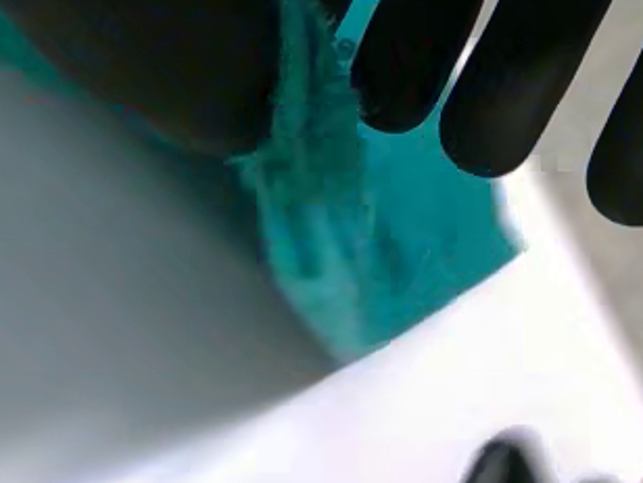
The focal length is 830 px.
Please tell me the depth of the point at (433, 325) as seen from the camera. In metres, please. Tell me briefly.
Its depth is about 0.368 m.
whether the point at (15, 193) is farther from the viewer than the point at (629, 19)
No.
Which sits further from the lens, the point at (564, 450) or the point at (115, 346)? Tell me briefly.
The point at (564, 450) is more distant.
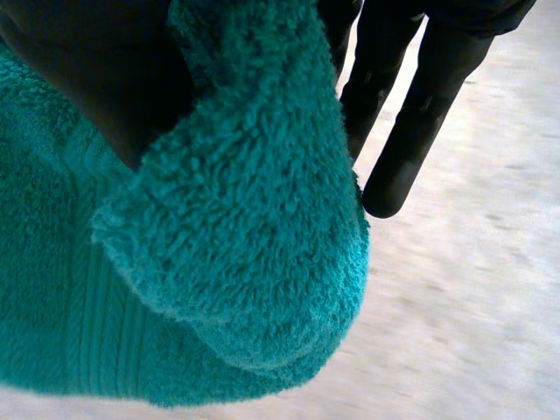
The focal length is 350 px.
Please tell me the depth of the point at (476, 401) as seen from the camera. In metres, please. Tell me briefly.
Its depth is about 0.491 m.
whether the point at (514, 67) is farther from the viewer than the point at (430, 238)
Yes.
Which sits further from the lens, the point at (443, 402) or the point at (501, 261)? Tell me briefly.
The point at (501, 261) is more distant.
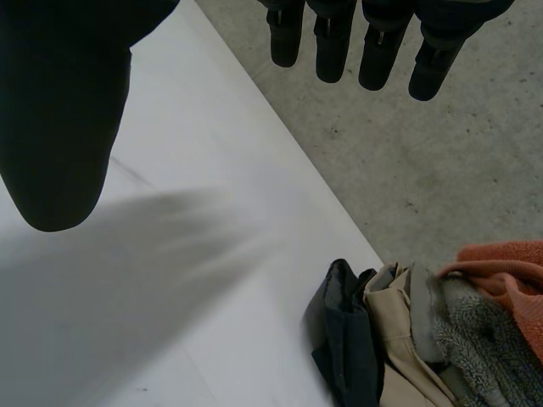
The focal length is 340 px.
Please tell me the depth of the point at (529, 72) as seen from the camera. In metres, please. Tell me briefly.
Its depth is about 0.543 m.
whether the point at (329, 327) is farther from the viewer than the point at (488, 31)
No.
Which sits further from the lens, the point at (109, 264) or the point at (526, 121)? Tell me briefly.
The point at (526, 121) is more distant.
